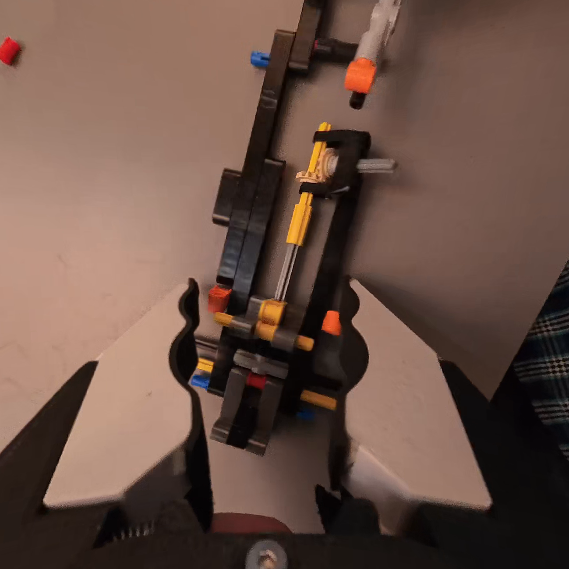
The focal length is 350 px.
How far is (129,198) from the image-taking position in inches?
6.28

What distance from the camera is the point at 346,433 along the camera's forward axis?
0.229 feet

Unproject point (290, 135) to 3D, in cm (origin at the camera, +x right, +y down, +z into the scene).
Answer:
(0.2, -6.2, 15.6)

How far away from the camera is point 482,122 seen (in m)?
0.153

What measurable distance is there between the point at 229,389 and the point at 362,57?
0.126 m

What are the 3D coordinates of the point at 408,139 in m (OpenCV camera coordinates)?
(0.050, -0.058, 0.154)

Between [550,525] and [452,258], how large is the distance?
0.371ft

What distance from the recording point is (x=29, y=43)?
161 millimetres

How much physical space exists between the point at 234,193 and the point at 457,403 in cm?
11.5

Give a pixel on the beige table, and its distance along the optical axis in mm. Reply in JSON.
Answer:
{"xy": [54, 216], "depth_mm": 161}

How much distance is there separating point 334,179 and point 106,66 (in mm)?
112

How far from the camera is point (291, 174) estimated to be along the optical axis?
0.513ft

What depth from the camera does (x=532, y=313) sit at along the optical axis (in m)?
0.152

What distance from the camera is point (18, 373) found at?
162mm

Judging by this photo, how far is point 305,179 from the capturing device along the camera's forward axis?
0.483 ft

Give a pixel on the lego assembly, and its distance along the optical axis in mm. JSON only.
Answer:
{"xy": [277, 262], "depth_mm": 157}
